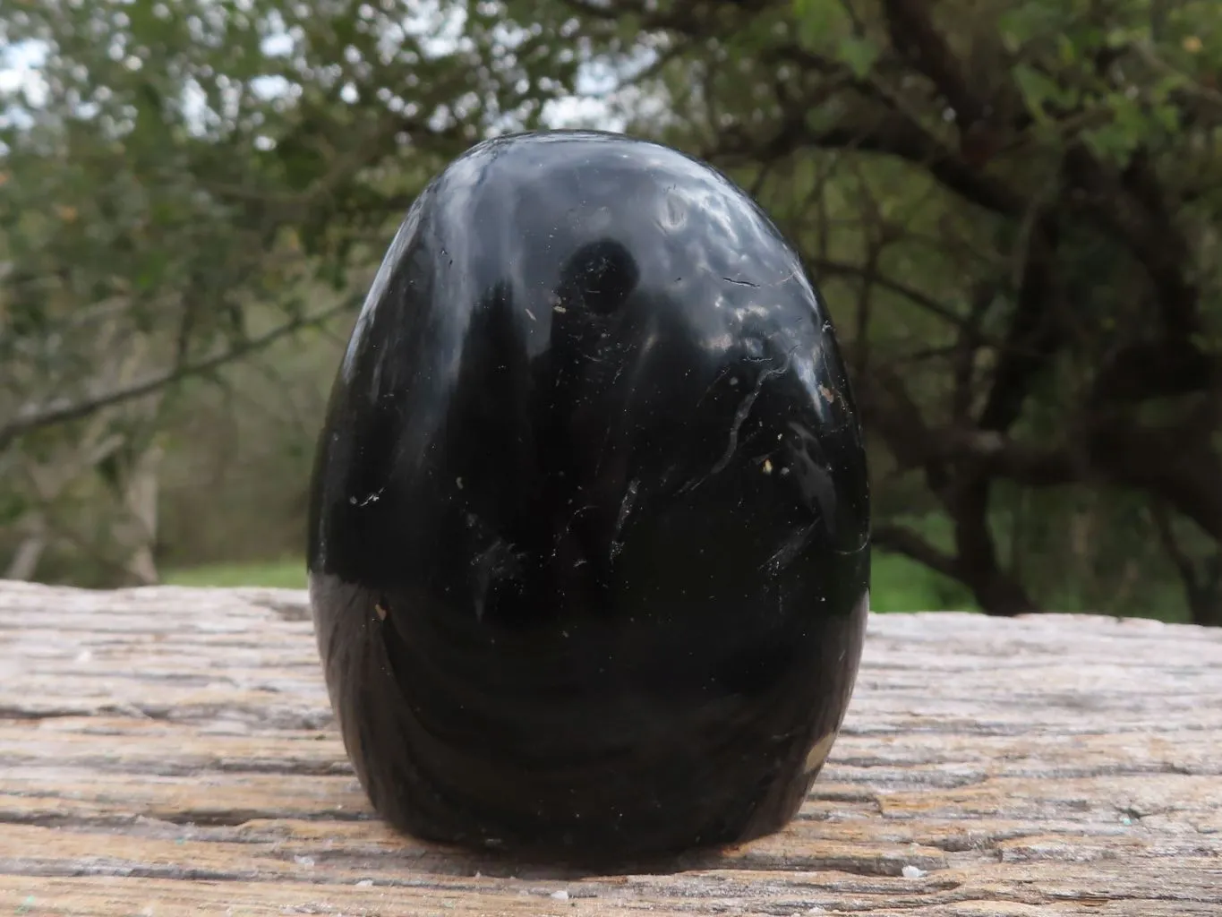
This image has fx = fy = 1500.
How far away from the viewer does the surface at [532, 751] sit (centimetres)? A rough figure will do.

21

The surface at [567, 622] is how far from the surface at [532, 751] (centimetres)? A rough figure will do.

2

Report the depth value at the egg-shaped black stone at [592, 512]. Give it in centimetres. A rough figure will do.

21

Give the depth of the surface at [567, 622] relative to the camera. Give it in centimetres. A rough figure will do.

21

10 centimeters — is the surface at [584, 493] closer than that to the camera?

no

Tell me the distance between the surface at [374, 692] and the surface at [584, 493]. Give it in centimetres. A rough figure will do.

4

Tell me the distance from the viewpoint to the surface at [374, 692]. Give it in centimetres. A rough figure will do.

22

